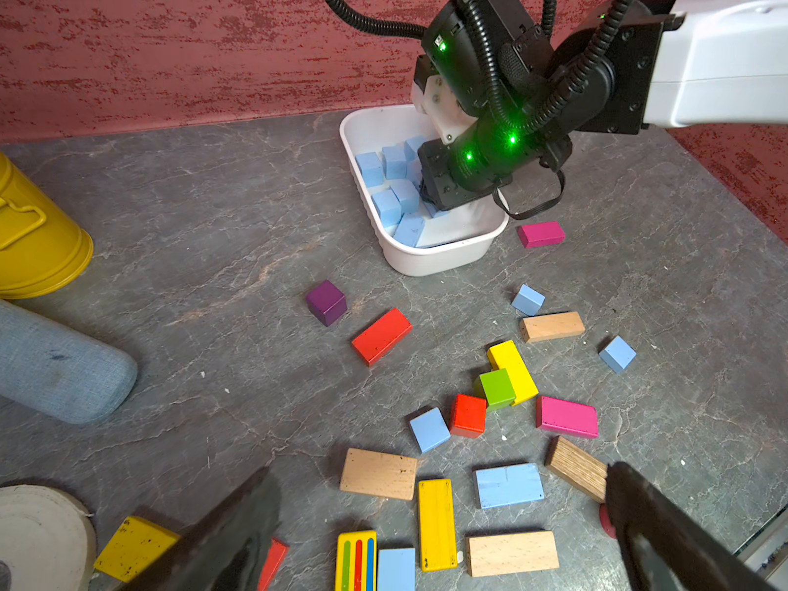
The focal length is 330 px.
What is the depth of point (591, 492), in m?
0.309
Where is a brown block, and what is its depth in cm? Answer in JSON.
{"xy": [379, 475], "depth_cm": 27.3}
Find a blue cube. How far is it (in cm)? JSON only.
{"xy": [615, 353], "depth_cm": 38.7}
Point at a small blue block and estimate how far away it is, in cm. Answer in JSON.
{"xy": [507, 485], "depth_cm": 29.9}
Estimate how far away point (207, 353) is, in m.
0.328
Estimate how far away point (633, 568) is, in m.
0.083
